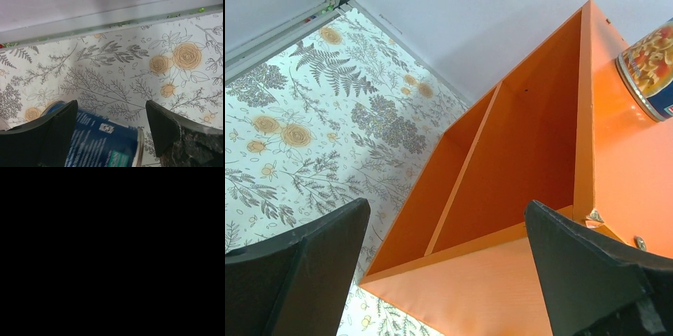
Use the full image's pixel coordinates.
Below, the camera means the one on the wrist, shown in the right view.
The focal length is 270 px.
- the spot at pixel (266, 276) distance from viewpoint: 7.1 cm.
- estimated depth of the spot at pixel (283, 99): 42.1 cm.
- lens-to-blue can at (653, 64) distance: 24.4 cm.
